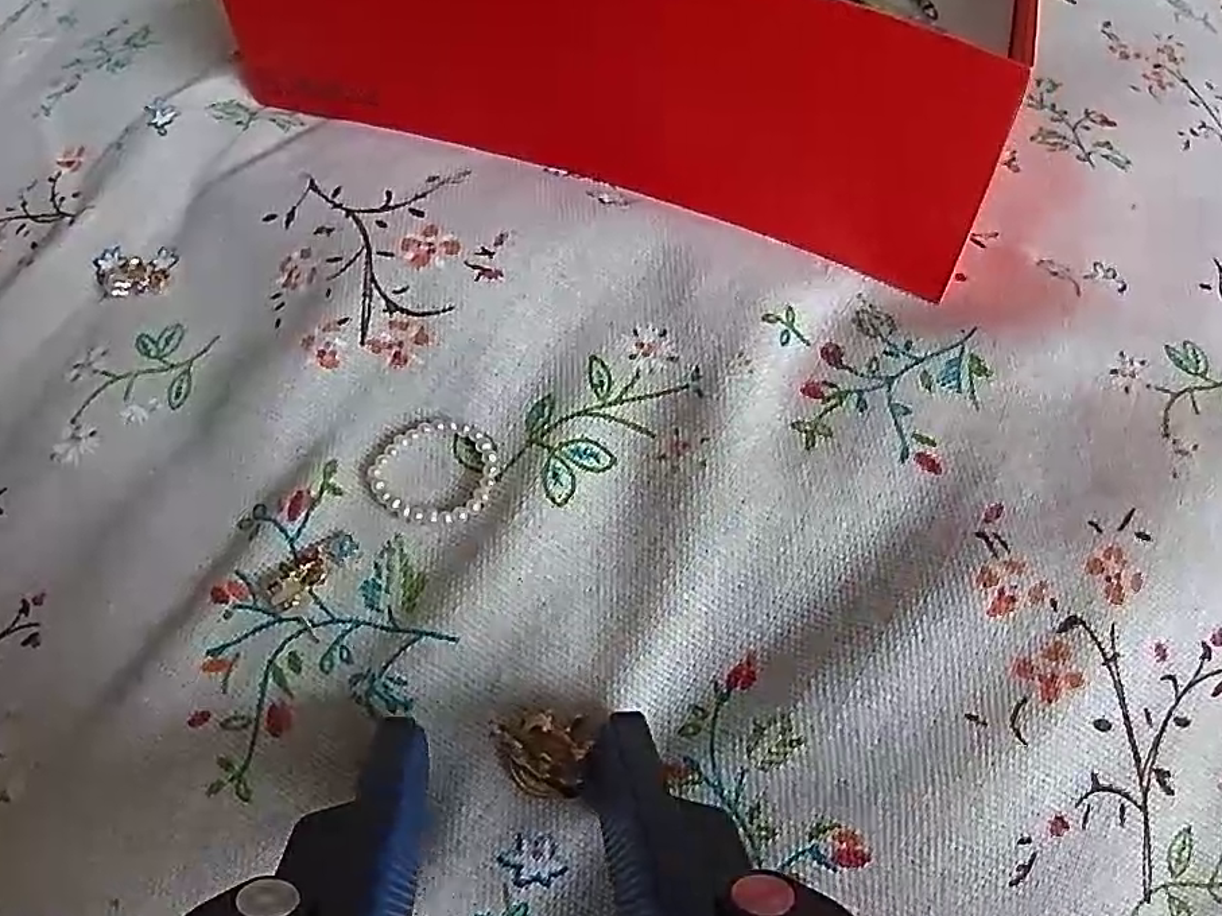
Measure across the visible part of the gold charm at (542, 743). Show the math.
Real size ≈ 1.3 cm
Edge pixels: (542, 710), (542, 796)
Size in pixels = 796 − 710 = 86 px
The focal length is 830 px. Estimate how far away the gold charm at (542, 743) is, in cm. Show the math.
Distance from the camera = focal length × real size ÷ size in pixels = 830 × 1.3 ÷ 86 = 12.5 cm
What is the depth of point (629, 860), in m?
0.088
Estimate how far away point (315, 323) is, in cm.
15.3
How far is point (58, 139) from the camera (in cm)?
19.7
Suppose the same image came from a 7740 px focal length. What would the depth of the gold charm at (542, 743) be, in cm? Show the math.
Distance from the camera = focal length × real size ÷ size in pixels = 7740 × 1.3 ÷ 86 = 117.0 cm
